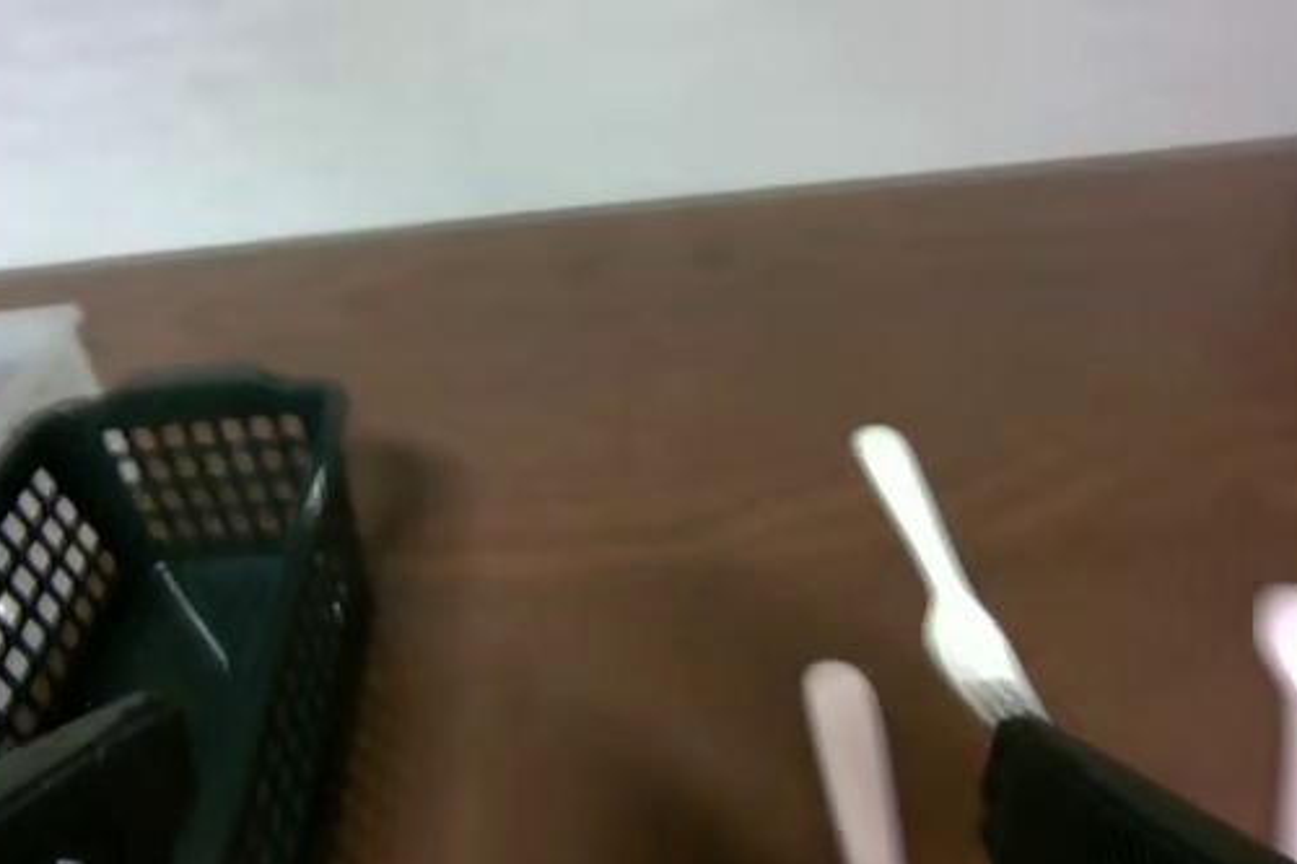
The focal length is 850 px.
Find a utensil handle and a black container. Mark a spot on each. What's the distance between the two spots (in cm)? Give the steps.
Utensil handle: at (862, 805), depth ~ 26.7 cm
Black container: at (149, 598), depth ~ 35.9 cm
Offset across the image ~ 28.0 cm
Depth offset = 35.9 - 26.7 = 9.2 cm
Total distance = sqrt(offset across the image**2 + depth offset**2) = sqrt(28.0**2 + 9.2**2) = 29.5 cm
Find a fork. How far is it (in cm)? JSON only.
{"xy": [940, 585], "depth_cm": 32.9}
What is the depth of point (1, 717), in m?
0.278
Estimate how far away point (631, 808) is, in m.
0.274
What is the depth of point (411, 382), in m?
0.471
